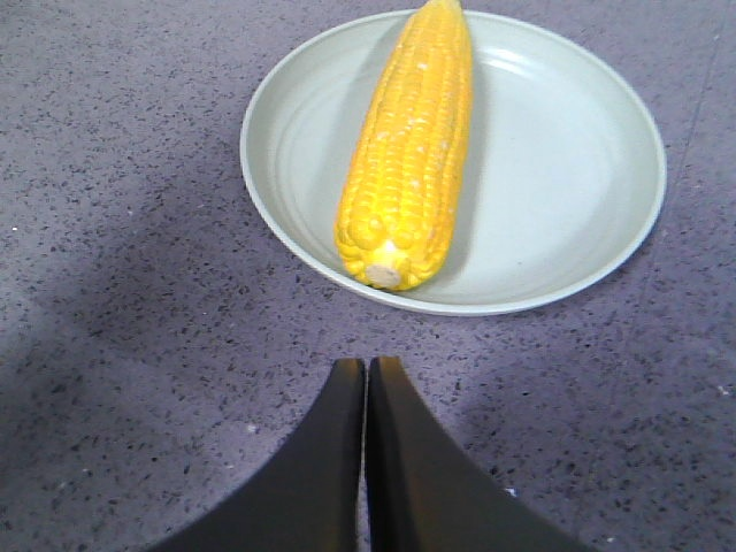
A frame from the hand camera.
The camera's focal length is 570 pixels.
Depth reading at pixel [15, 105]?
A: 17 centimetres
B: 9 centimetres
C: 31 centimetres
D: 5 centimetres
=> C
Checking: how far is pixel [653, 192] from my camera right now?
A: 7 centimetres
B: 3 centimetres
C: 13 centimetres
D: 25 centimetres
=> D
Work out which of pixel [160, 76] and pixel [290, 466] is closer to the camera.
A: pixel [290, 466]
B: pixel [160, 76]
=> A
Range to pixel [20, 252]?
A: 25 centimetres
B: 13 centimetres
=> A
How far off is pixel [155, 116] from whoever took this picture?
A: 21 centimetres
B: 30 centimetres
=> B
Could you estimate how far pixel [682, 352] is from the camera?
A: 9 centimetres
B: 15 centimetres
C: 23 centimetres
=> C
